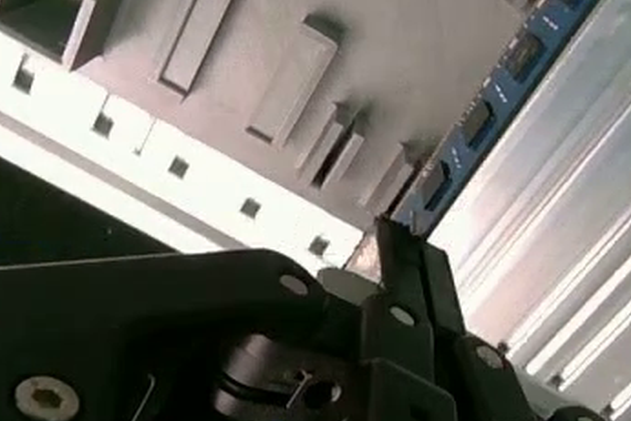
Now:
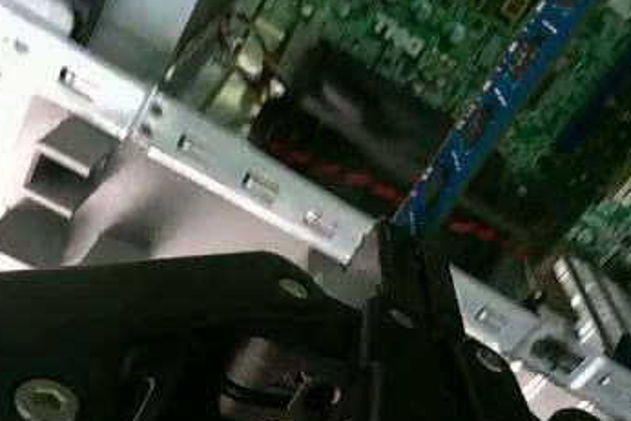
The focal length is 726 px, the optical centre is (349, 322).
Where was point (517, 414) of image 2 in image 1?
on the gripper
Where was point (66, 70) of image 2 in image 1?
out of view
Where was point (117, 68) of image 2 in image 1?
out of view
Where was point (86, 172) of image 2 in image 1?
out of view
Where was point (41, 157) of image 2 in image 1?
out of view
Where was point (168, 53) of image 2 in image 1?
out of view
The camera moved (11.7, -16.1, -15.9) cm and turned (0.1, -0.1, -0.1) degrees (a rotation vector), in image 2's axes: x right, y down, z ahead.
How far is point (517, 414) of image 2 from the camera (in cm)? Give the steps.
In image 1: it moves with the camera, so can't triangulate
Depth ≈ 11.8 cm
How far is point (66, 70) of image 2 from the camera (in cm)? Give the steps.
In image 1: out of view, so can't triangulate
Depth ≈ 20.6 cm
